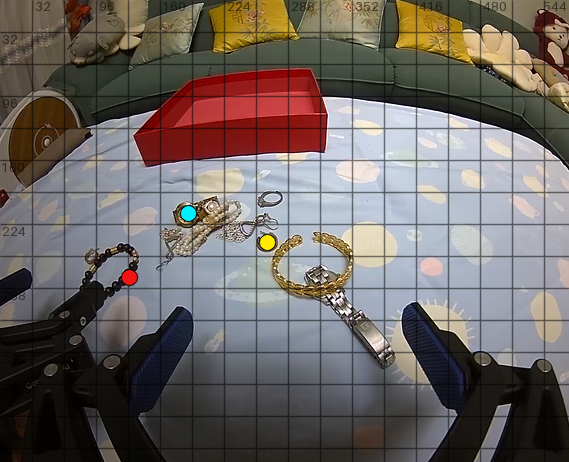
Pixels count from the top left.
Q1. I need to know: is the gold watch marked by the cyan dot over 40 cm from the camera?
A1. no

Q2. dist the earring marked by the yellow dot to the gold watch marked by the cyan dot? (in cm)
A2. 7.9

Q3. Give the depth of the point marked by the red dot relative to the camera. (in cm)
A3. 18.8

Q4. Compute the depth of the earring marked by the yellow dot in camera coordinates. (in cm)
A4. 20.7

